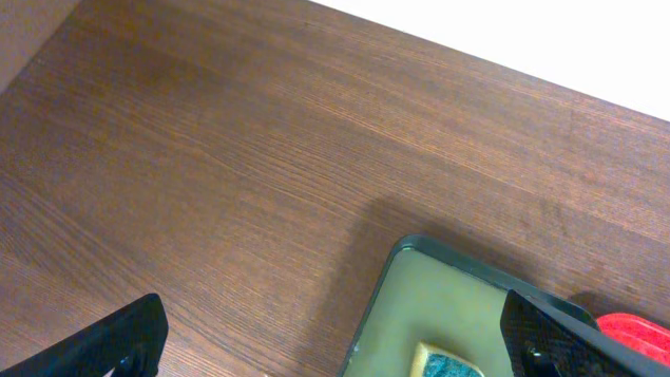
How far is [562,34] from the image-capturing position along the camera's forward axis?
0.35 metres

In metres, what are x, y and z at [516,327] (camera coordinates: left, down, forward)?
(-0.048, 0.036, 0.089)

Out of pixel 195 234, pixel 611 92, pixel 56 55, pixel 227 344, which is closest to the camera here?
pixel 227 344

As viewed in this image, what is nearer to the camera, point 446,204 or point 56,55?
point 446,204

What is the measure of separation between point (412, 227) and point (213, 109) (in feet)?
0.86

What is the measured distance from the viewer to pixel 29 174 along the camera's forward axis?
1.237 ft

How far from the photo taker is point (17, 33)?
410 millimetres

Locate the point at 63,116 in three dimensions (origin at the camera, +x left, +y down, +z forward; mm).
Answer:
(320, -85, 401)

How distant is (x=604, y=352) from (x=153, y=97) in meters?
0.46

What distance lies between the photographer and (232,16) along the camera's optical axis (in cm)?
44.6

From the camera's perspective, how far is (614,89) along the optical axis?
0.38 metres

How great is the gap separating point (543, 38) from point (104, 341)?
0.44 metres

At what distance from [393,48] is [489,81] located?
123 millimetres

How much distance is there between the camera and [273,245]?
1.146ft

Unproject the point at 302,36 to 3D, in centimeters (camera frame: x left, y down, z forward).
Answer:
(4.2, -19.3, 43.4)

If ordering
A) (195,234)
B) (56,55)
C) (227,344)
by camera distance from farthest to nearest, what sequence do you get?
(56,55)
(195,234)
(227,344)

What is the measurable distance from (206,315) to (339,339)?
0.13 meters

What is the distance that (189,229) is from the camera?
355 mm

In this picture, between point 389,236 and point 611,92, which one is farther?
point 611,92

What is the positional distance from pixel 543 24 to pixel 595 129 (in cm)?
13.7

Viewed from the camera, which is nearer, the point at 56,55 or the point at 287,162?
the point at 287,162

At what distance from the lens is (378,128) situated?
1.284ft

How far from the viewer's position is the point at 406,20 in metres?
0.42
